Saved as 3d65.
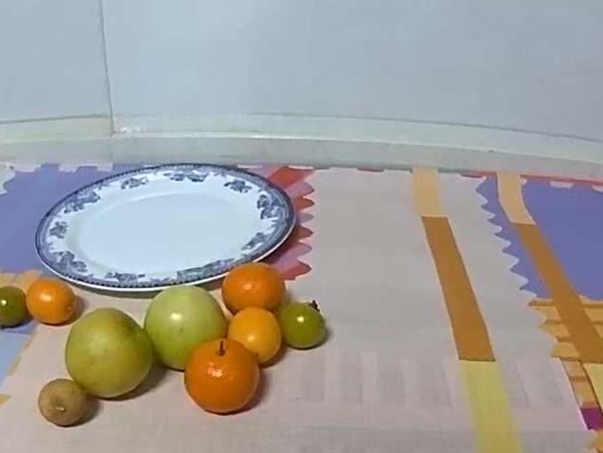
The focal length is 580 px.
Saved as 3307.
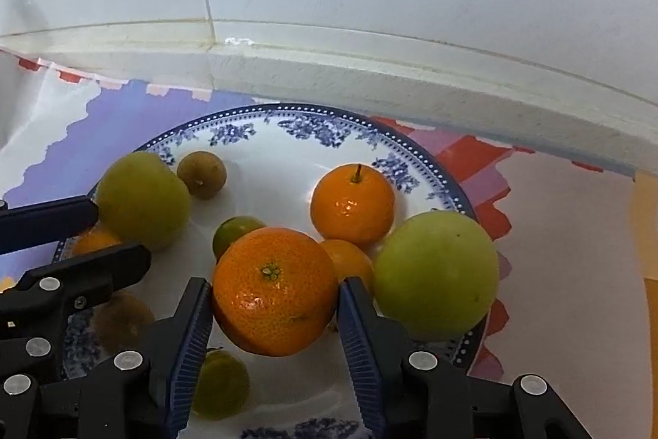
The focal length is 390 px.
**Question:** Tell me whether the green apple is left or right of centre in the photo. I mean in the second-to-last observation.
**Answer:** Left

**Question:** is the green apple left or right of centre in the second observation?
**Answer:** Right

